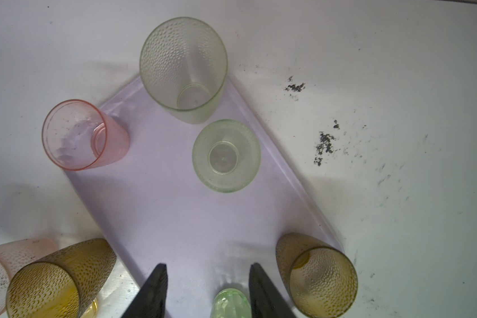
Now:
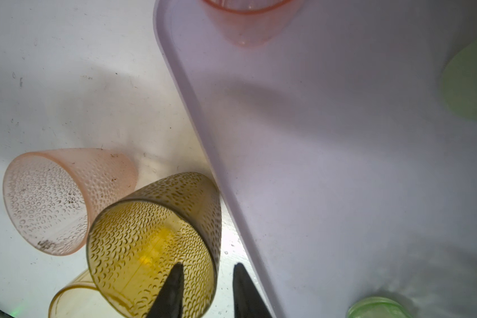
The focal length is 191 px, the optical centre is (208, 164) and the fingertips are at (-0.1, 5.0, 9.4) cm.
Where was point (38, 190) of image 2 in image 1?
out of view
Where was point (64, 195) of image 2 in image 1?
out of view
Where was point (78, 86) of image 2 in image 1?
[10, 200]
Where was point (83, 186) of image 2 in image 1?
[7, 266]
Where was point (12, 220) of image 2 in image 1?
out of view
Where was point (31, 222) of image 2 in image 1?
out of view
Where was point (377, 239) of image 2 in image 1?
[209, 251]
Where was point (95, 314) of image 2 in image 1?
out of view
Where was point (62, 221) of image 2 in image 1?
out of view
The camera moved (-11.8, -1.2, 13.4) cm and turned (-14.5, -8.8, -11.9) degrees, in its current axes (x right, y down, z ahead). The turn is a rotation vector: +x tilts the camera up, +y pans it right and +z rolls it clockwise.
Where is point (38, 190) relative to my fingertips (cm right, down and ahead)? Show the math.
Same point in image 1: out of view, so can't triangulate
Estimated depth ≈ 16.1 cm
Right of the camera = (x − centre x) × depth / focal length = (38 − 208) × 16.1 / 191 = -14.3 cm
Down from the camera = (y − centre y) × depth / focal length = (190 − 164) × 16.1 / 191 = 2.2 cm
Offset = (right, down, depth) − fingertips = (-14.3, 2.2, 16.1) − (-0.1, 5.0, 9.4) = (-14.2, -2.8, 6.7) cm
If I closed now, would that point be between the fingertips? no
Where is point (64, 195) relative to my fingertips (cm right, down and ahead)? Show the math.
Same point in image 1: out of view, so can't triangulate
Estimated depth ≈ 17.9 cm
Right of the camera ≈ -13.6 cm
Down from the camera ≈ 2.7 cm
Offset = (right, down, depth) − fingertips = (-13.6, 2.7, 17.9) − (-0.1, 5.0, 9.4) = (-13.5, -2.3, 8.5) cm
If I closed now, would that point be between the fingertips? no
